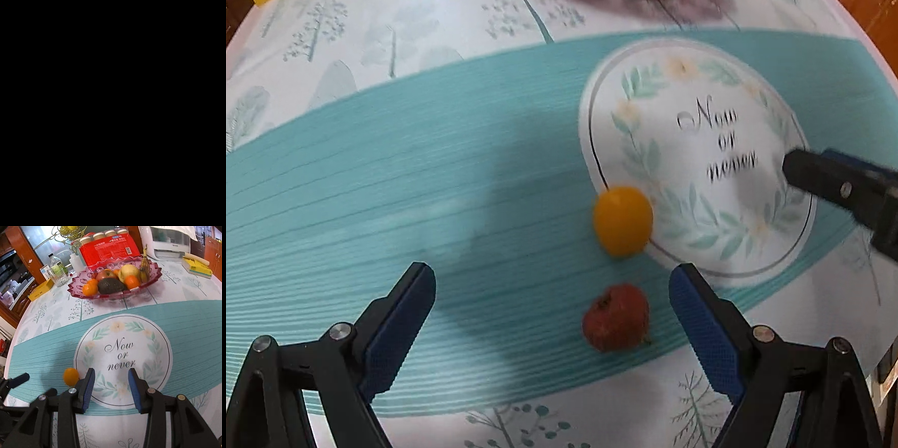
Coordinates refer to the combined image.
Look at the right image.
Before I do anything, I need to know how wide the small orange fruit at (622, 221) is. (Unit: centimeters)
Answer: 3.1 cm
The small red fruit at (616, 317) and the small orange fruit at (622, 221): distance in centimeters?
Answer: 4.6 cm
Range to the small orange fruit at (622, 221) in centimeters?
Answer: 14.8 cm
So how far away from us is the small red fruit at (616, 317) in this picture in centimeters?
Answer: 12.8 cm
